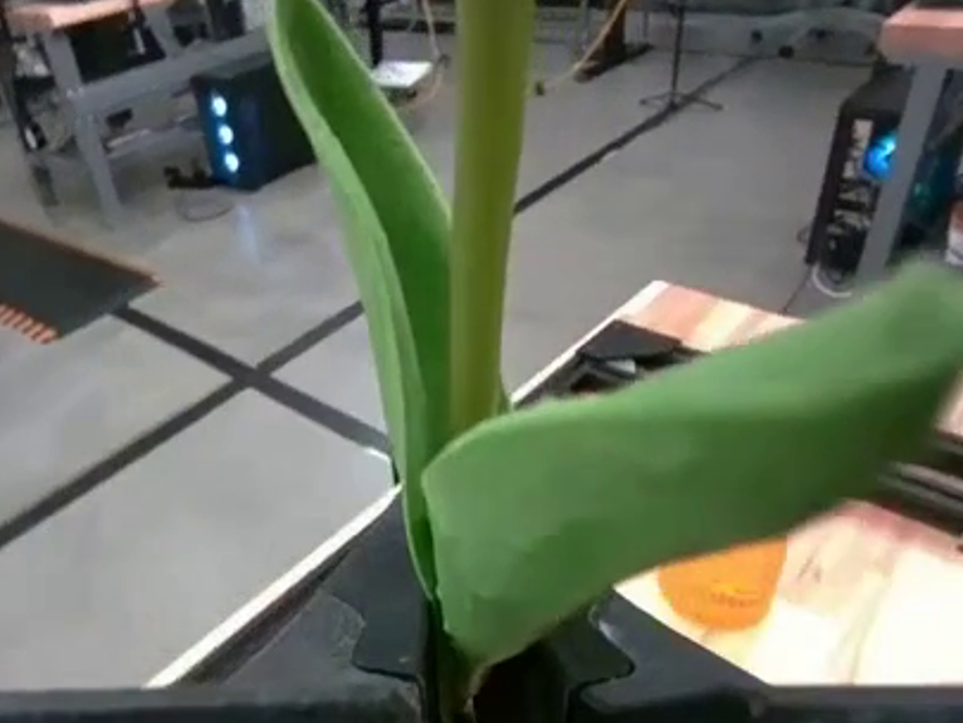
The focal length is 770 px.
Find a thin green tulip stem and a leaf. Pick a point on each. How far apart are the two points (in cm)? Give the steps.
Thin green tulip stem: at (481, 205), depth: about 6.7 cm
Leaf: at (602, 486), depth: about 5.7 cm
Difference across the image: about 2.5 cm
Depth difference = 6.7 - 5.7 = 1.0 cm
Total distance = sqrt(difference across the image^2 + depth difference^2) = sqrt(2.5^2 + 1.0^2) = 2.7 cm
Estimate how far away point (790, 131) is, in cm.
331.6
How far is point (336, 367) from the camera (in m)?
2.244
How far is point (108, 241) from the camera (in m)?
3.177
